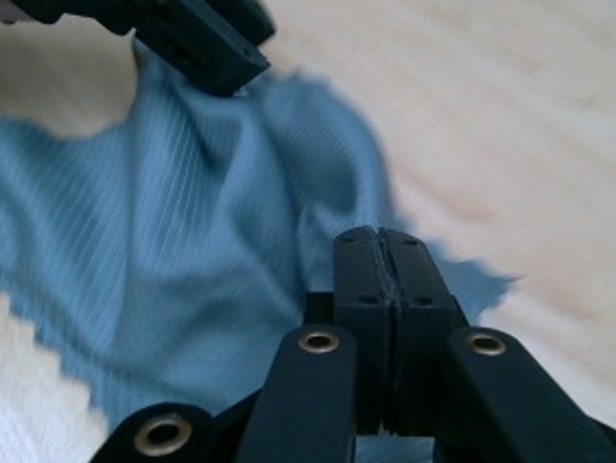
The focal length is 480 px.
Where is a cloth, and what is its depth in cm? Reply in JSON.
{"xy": [151, 228], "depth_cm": 14.2}
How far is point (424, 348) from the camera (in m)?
0.08
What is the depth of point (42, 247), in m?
0.14
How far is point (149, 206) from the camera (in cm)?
14.7
